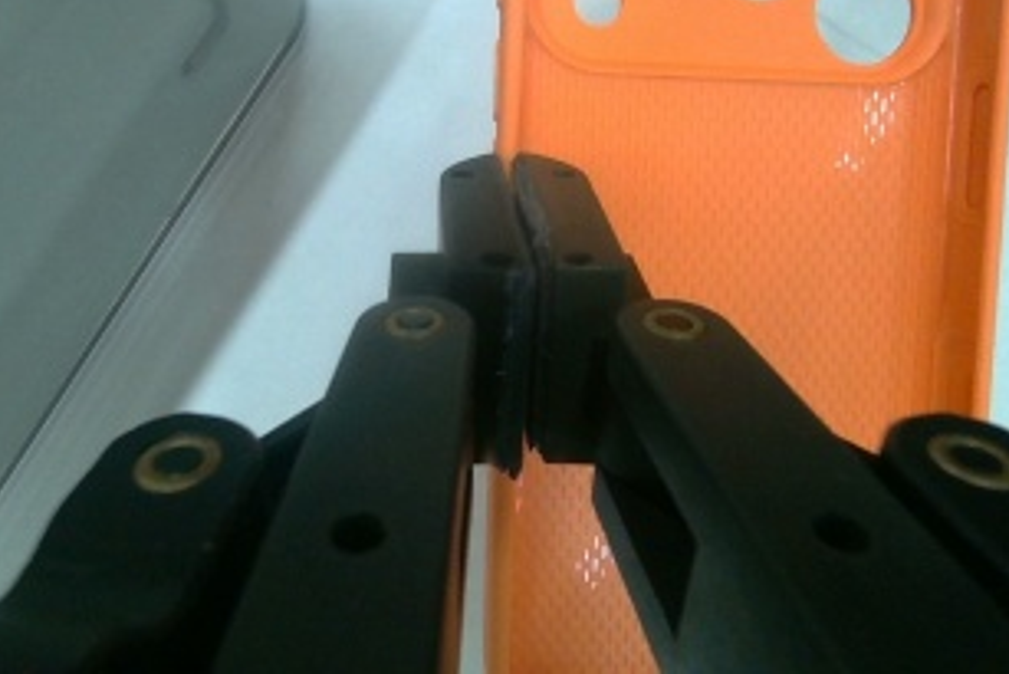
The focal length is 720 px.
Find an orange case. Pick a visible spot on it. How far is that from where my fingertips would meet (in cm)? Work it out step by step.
Where the fingertips would meet: pixel (488, 249), depth ~ 10.8 cm
Orange case: pixel (793, 169), depth ~ 10.5 cm
Ahead = object depth - fingertip depth = 10.5 - 10.8 = -0.3 cm
Right of the fingertips ~ 4.5 cm
Down from the fingertips ~ -1.2 cm
Straight-line distance = sqrt(ahead**2 + right**2 + down**2) = sqrt((-0.3)**2 + 4.5**2 + (-1.2)**2) = 4.7 cm
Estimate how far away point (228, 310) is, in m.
0.180
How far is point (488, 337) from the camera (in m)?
0.081
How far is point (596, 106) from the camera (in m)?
0.104
